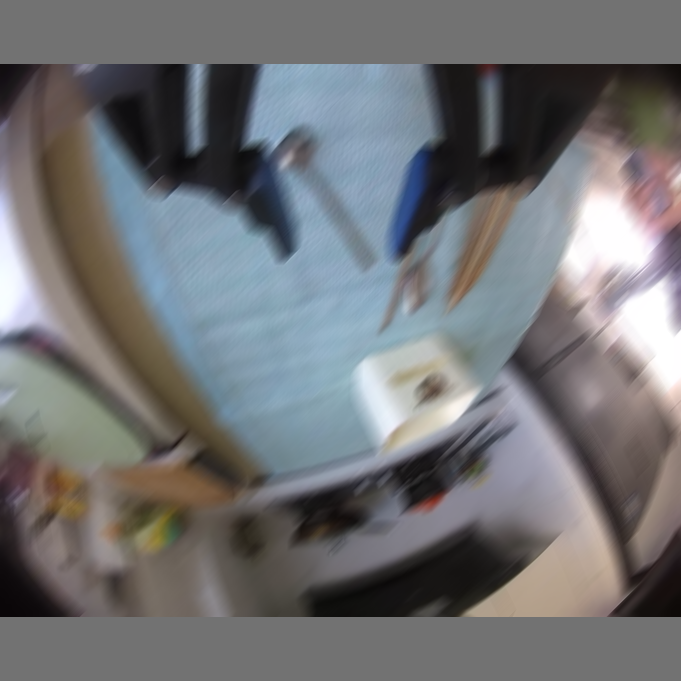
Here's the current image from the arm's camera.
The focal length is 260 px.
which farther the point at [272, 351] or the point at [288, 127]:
The point at [272, 351]
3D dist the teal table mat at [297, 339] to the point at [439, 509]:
1.279 meters
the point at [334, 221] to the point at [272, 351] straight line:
0.179 meters
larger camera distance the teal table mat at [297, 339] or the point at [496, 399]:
The point at [496, 399]
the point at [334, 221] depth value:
0.239 meters
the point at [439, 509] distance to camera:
1.018 meters
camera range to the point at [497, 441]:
0.972 meters
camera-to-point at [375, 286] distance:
0.315 meters
